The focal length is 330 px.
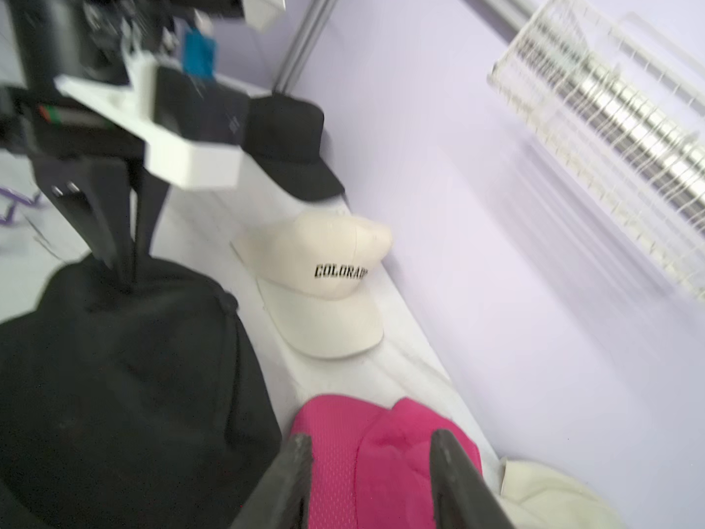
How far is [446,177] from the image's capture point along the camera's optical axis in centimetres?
53.9

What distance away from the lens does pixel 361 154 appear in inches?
26.11

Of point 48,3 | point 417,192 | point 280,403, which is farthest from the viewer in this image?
point 417,192

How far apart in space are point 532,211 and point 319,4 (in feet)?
1.923

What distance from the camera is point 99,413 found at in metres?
0.176

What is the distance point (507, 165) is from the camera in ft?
1.548

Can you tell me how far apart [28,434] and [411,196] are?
1.734 feet

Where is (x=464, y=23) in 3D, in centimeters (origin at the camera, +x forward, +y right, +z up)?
(49.9, 17.4, 34.7)

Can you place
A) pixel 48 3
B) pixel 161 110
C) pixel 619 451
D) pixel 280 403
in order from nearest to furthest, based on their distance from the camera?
pixel 161 110 → pixel 48 3 → pixel 280 403 → pixel 619 451

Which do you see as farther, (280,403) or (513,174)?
(513,174)

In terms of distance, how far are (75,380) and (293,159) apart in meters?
0.475

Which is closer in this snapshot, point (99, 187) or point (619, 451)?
point (99, 187)

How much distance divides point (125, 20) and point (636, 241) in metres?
0.512

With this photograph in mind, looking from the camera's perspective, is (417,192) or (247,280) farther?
(417,192)

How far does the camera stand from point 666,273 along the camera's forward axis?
0.360m

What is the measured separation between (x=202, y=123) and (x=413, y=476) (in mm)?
322

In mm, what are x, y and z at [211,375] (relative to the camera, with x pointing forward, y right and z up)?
(205, -85, -62)

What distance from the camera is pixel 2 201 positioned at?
0.314 metres

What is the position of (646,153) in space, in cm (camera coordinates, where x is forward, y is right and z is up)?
(34.5, 32.2, 11.4)

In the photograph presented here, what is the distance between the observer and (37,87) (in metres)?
0.181

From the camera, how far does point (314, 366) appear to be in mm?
398

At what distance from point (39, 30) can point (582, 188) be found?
0.513 m

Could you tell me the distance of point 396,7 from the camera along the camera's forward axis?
58.3 centimetres
